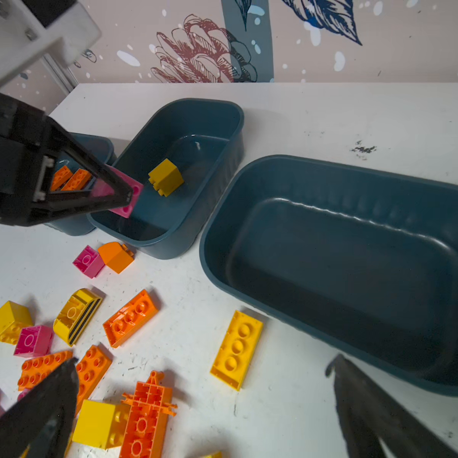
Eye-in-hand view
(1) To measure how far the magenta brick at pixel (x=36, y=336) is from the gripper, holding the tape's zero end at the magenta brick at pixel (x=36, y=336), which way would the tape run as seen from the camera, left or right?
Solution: right
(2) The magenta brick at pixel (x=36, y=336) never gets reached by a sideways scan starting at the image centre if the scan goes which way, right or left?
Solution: right
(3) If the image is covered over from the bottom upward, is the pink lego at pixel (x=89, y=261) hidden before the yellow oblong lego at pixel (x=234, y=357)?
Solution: no
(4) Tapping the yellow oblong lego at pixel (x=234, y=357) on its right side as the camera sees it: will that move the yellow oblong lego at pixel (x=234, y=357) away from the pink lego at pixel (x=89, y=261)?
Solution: no
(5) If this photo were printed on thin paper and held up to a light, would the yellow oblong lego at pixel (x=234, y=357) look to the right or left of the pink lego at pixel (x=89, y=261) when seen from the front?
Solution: right
